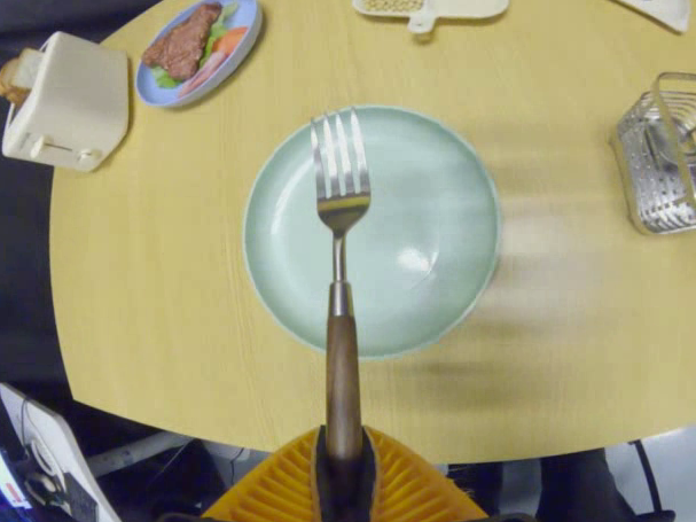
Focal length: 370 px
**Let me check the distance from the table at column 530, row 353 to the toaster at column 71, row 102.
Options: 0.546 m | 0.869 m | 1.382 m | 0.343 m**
0.546 m

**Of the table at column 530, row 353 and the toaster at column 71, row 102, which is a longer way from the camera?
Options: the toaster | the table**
the toaster

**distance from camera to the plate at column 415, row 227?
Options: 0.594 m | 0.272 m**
0.272 m

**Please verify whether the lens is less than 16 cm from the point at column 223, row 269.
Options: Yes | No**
No

